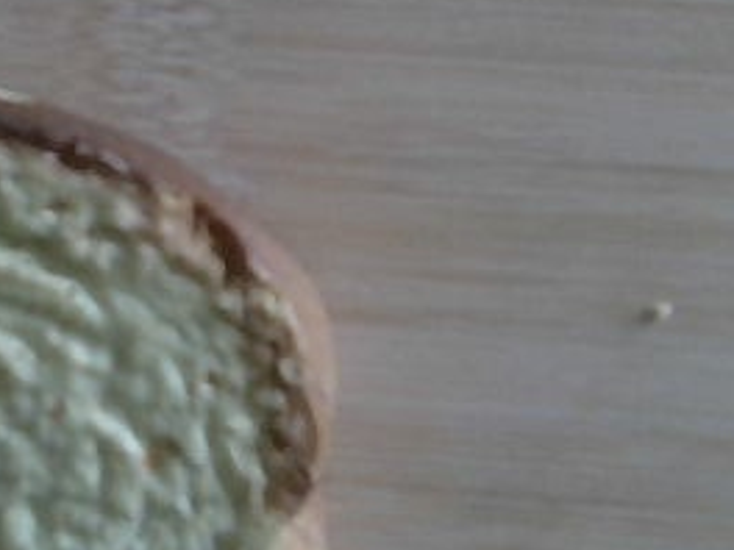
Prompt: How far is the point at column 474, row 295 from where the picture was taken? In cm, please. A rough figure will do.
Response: That's 15 cm.

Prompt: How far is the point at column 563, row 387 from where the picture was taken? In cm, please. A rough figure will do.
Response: That's 15 cm.

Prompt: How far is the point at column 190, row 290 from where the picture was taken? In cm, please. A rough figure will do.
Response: That's 13 cm.

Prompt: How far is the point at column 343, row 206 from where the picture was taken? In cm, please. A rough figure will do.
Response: That's 15 cm.

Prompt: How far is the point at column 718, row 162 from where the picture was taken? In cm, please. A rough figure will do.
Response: That's 15 cm.

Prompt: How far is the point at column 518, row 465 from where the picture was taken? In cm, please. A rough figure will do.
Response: That's 15 cm.

